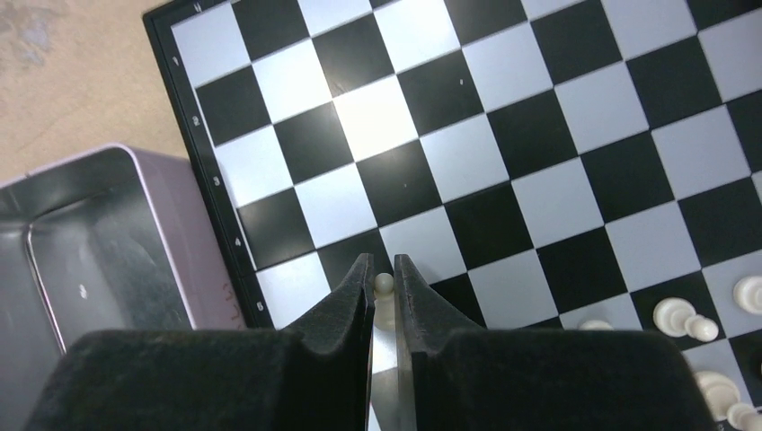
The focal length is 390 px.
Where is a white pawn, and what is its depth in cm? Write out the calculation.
Location: (678, 322)
Edge pixels: (678, 337), (693, 307)
Size in pixels = √((693 − 678)² + (337 − 307)²) = 34 px
Actual size ≈ 1.4 cm
Distance from the camera = focal length × actual size / size in pixels = 390 × 1.4 / 34 = 16.1 cm
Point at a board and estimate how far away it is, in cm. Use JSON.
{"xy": [514, 139], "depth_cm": 17.3}
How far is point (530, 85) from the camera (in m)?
0.17
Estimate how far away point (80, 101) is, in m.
0.21
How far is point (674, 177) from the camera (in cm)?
16.6
